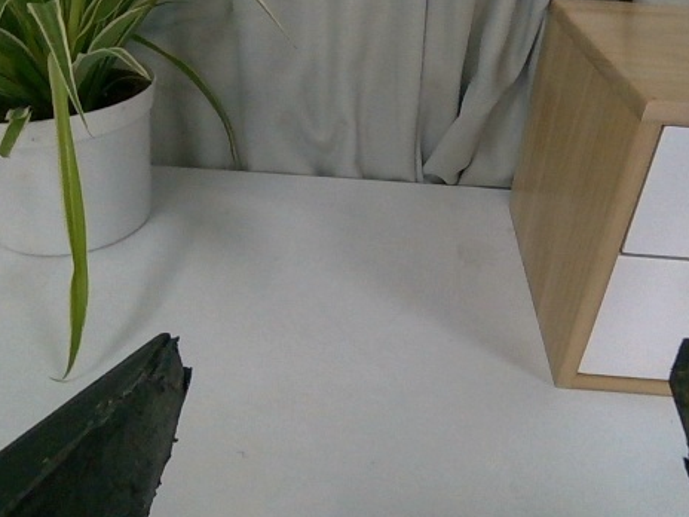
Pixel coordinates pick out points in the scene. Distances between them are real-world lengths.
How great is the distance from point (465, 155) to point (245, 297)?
27.9 cm

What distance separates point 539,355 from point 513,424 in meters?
0.071

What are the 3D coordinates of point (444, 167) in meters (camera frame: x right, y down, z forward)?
(0.108, -0.098, 0.631)

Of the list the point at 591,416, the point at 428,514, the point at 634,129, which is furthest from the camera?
the point at 591,416

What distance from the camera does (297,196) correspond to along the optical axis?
2.046 ft

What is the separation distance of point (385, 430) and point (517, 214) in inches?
11.11

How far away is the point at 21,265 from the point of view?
1.655 feet

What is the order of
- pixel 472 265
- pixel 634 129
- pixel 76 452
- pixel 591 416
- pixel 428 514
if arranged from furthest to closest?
1. pixel 472 265
2. pixel 591 416
3. pixel 428 514
4. pixel 634 129
5. pixel 76 452

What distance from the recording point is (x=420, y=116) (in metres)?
0.591

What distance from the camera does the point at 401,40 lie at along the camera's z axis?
1.765 ft

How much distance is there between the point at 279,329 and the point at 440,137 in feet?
0.901

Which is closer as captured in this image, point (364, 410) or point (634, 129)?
point (634, 129)

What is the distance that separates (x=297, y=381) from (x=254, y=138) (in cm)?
31.8

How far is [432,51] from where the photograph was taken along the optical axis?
536 mm

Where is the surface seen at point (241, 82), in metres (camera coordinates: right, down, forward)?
(-0.105, -0.179, 0.603)

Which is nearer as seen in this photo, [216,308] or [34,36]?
[34,36]

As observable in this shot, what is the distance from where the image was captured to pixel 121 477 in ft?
0.264

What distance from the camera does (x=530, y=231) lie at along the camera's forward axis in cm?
51.7

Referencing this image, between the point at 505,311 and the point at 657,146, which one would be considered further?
the point at 505,311

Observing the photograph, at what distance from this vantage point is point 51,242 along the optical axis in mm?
503

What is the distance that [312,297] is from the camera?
1.600 ft

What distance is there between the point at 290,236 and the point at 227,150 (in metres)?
0.161

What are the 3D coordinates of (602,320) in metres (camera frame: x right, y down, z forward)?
(0.163, 0.039, 0.368)
